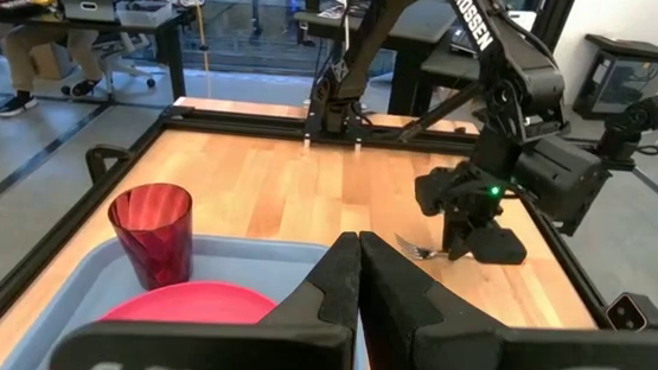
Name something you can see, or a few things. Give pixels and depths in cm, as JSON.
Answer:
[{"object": "tray", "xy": [80, 285], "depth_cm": 44.4}]

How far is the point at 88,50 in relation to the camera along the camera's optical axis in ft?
8.480

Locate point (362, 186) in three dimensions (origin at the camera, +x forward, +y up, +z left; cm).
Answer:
(69.1, -0.3, -5.9)

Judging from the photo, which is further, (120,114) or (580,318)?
(120,114)

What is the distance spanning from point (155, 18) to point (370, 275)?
2.062 meters

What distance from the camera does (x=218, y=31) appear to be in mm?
3416

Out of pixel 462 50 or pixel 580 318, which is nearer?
pixel 580 318

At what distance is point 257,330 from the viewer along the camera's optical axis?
35mm

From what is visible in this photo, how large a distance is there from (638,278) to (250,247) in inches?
73.84

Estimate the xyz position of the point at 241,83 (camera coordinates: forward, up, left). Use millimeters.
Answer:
(3201, 852, 739)

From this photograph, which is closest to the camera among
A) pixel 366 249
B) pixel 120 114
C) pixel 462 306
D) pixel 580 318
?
pixel 462 306

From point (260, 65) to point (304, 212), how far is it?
10.202ft

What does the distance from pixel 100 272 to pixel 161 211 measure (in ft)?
0.385

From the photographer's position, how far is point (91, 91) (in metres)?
2.859

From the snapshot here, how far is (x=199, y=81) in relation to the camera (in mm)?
3167

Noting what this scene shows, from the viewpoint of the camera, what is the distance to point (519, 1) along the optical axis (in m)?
3.277

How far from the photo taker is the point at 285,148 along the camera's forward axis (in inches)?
30.56

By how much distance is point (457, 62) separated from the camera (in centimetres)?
115.5
